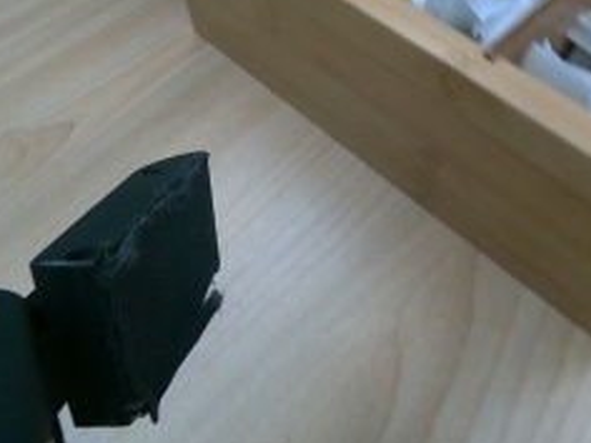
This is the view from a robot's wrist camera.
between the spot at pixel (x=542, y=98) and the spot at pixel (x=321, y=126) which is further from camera The spot at pixel (x=321, y=126).
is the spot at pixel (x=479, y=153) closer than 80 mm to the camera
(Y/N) N.
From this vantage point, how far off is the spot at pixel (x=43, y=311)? 64 mm.
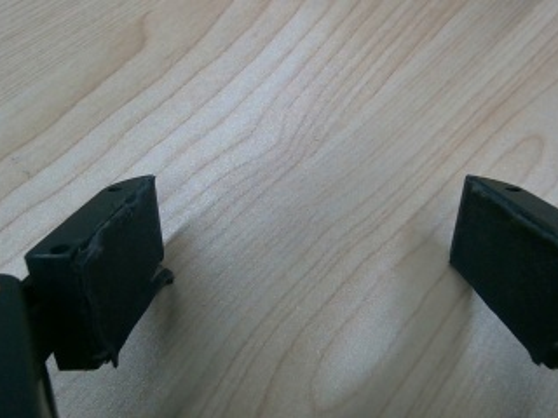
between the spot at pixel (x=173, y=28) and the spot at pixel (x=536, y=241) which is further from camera The spot at pixel (x=173, y=28).
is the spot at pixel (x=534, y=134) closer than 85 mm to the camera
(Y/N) N.
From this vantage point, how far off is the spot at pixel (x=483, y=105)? 122 mm.
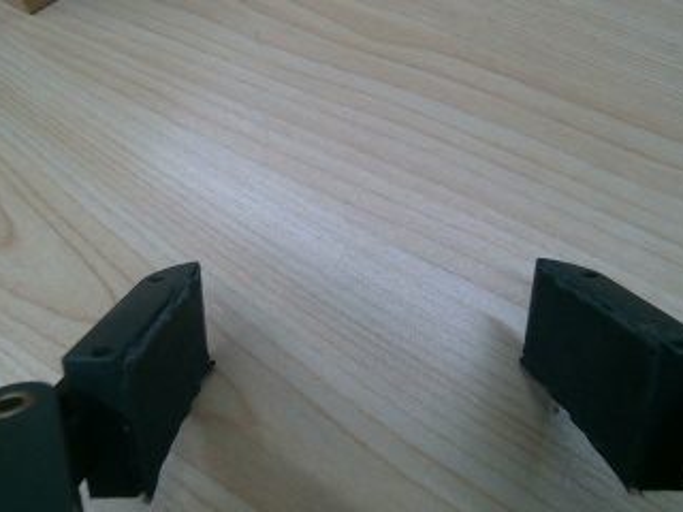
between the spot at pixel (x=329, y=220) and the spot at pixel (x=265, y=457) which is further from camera The spot at pixel (x=329, y=220).
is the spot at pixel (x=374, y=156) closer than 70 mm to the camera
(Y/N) N.
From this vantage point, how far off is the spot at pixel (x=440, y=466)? 93 mm.
